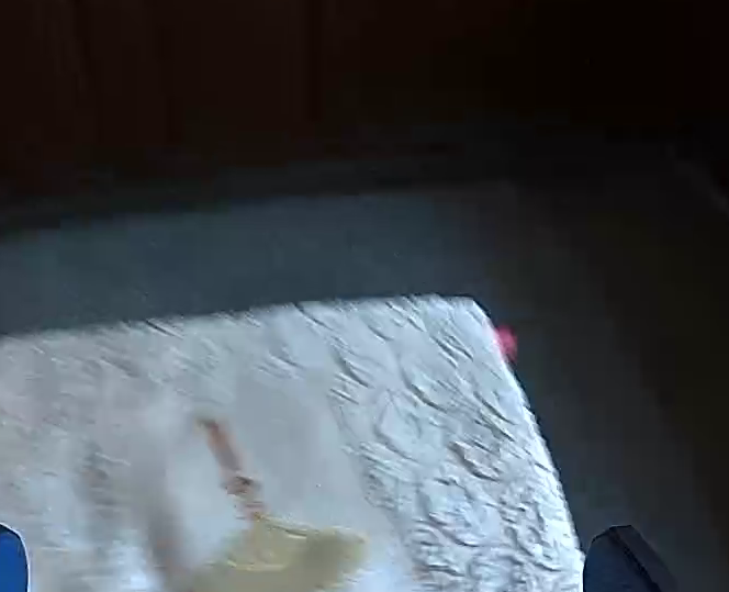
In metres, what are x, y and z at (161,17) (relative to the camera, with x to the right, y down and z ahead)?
(-0.342, -0.494, 1.082)

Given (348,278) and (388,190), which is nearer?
(348,278)

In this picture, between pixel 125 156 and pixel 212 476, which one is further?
pixel 125 156

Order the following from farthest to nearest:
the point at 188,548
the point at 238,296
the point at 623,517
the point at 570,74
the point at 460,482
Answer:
the point at 570,74, the point at 238,296, the point at 623,517, the point at 460,482, the point at 188,548

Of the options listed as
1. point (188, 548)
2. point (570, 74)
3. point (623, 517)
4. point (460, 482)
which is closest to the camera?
point (188, 548)

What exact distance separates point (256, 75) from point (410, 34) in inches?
11.74

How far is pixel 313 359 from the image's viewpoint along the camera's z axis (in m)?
0.35

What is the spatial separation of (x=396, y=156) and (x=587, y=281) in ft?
1.52

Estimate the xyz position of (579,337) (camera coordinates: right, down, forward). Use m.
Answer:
(0.379, 0.069, 1.157)

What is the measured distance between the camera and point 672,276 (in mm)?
1295

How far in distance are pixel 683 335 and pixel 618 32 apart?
0.64m

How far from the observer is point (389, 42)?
1.22 meters

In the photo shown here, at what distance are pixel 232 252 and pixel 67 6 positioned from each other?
1.816 ft

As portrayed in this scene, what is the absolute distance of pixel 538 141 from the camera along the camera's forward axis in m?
1.45

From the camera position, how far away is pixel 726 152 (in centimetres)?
131.7

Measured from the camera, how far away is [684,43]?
1.34 meters

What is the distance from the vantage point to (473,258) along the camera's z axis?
51.13 inches

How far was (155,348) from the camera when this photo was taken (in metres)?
0.35

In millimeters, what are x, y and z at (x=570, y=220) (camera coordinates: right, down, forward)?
(443, -165, 1409)

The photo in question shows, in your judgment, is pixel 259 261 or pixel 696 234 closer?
pixel 259 261

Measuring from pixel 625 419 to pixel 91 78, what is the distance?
1.09 metres

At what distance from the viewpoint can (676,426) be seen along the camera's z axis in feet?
3.33

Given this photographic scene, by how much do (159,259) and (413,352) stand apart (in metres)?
0.98
